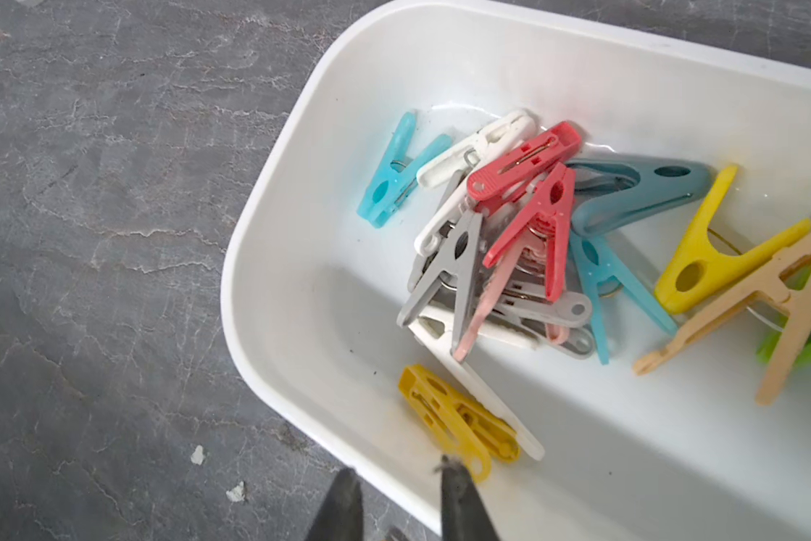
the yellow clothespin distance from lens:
194 millimetres.
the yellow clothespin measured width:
23 millimetres.
